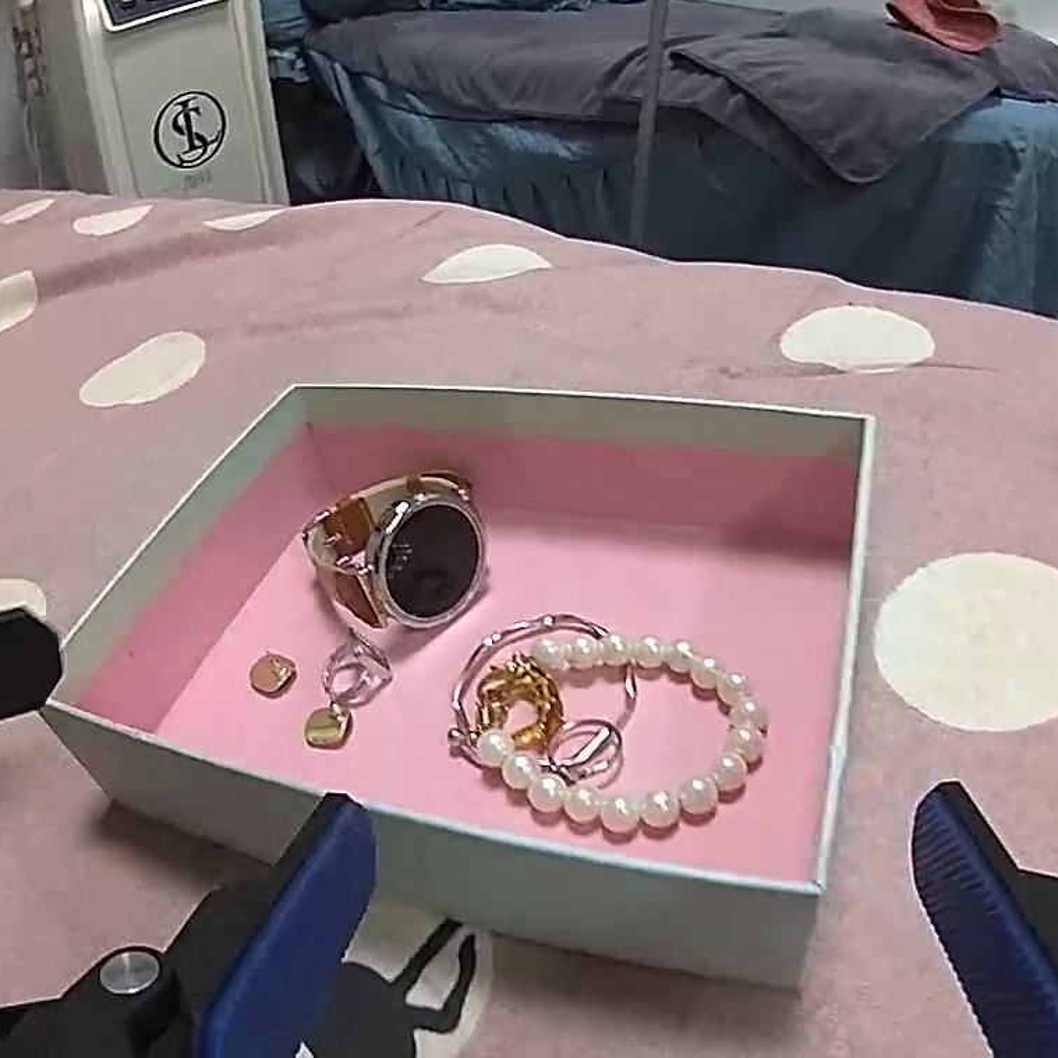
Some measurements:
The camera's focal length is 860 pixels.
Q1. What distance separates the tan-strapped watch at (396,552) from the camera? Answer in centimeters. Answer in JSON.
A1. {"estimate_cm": 23.6}

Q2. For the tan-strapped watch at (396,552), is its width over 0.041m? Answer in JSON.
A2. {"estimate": true}

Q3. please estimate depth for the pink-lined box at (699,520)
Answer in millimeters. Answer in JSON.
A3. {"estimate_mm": 275}

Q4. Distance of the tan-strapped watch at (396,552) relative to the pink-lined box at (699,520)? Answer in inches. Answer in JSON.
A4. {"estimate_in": 3.8}

